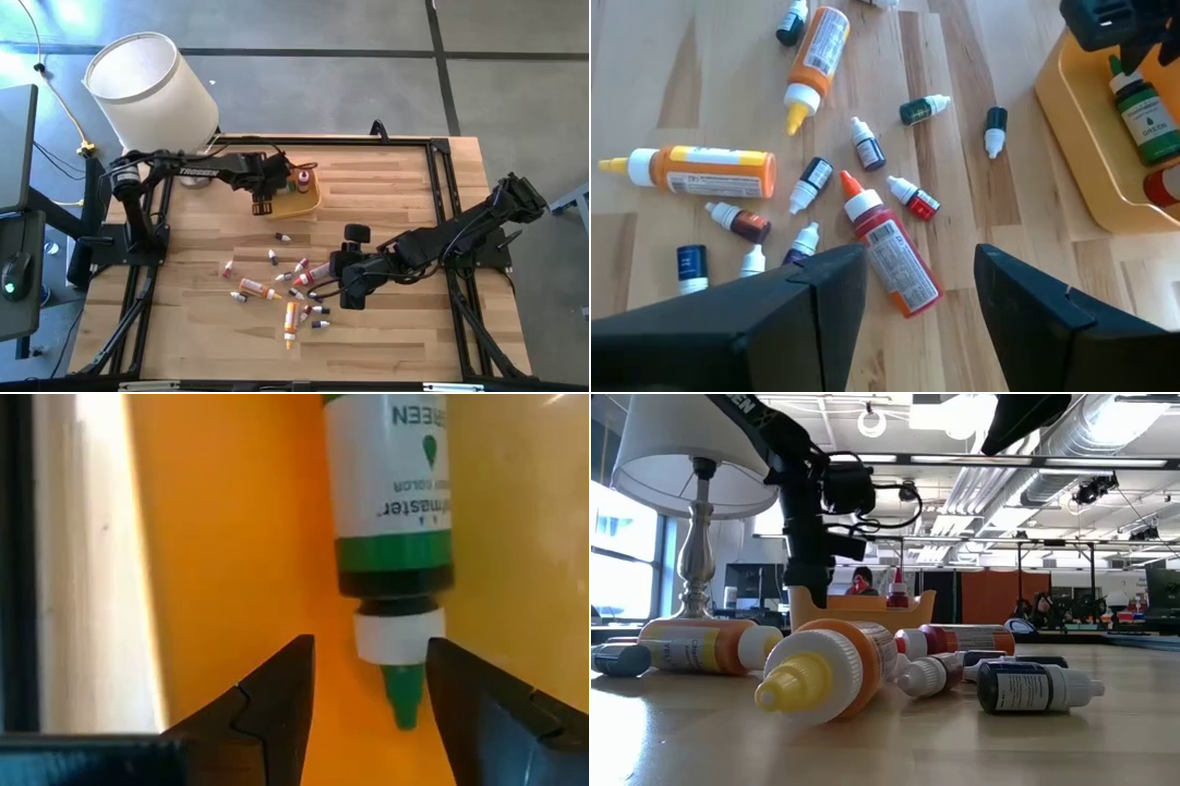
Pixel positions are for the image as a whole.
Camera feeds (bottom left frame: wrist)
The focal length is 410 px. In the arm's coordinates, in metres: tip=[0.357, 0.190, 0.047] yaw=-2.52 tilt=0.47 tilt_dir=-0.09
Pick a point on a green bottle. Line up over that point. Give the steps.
Green bottle: pixel (390, 508)
Spot straight below the gripper: (382, 657)
Error right in the picture ≈ 0.004 m
Error up in the picture ≈ 0.040 m
Picture right, in the arm's axes = (cos(yaw), sin(yaw)) = (cos(-2.52), sin(-2.52)) = (-0.813, -0.582)
Picture up, in the arm's axes = (-sin(yaw), cos(yaw)) = (0.582, -0.813)
Move = error right × picture right + error up × picture up = 0.004 × (-0.813, -0.582) + 0.040 × (0.582, -0.813) = (0.020, -0.035) m
Goal = tip + move = (0.357, 0.190) + (0.020, -0.035) = (0.377, 0.155) m
Distance to move = √(0.020² + (-0.035)²) = 0.040 m
Already lined up (within 0.02 m)? 0.040 ≥ 0.02, so no
